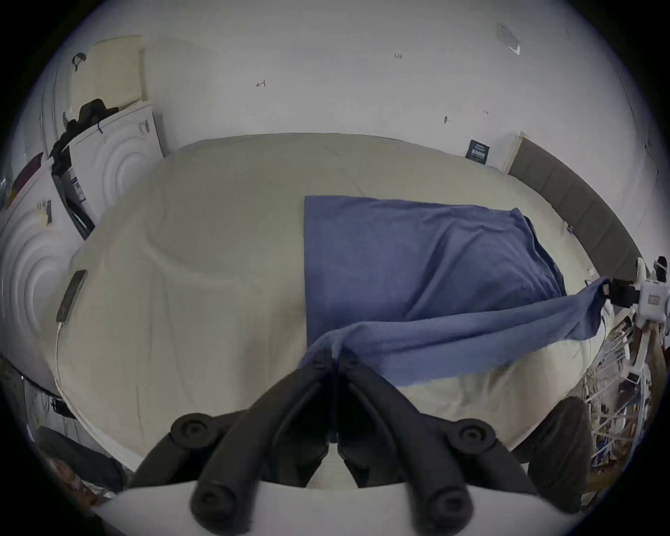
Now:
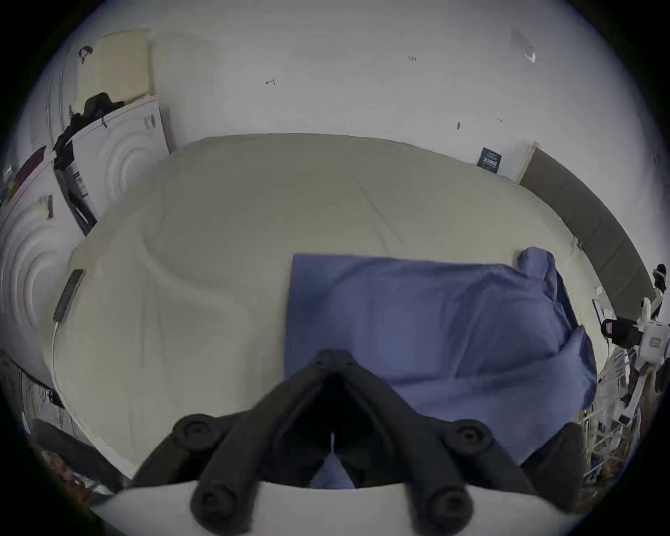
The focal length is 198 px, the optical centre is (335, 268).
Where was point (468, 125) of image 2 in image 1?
[454, 118]
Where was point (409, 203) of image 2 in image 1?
[399, 192]
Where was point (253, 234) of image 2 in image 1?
[255, 224]
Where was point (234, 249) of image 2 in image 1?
[238, 238]
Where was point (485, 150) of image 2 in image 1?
[473, 142]
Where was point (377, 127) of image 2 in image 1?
[365, 124]
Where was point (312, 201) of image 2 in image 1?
[308, 194]
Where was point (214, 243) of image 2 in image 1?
[218, 234]
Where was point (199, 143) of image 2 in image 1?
[192, 146]
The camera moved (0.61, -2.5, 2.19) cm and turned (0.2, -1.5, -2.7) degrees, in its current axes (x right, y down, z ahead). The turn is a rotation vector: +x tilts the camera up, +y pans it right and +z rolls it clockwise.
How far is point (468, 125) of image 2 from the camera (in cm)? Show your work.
Match in image 1: (454, 118)
Lens distortion: too large to triangulate
Depth by eye: about 74.1 cm
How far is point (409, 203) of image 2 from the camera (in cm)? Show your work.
Match in image 1: (399, 192)
Lens distortion: too large to triangulate
Depth by eye: about 39.7 cm
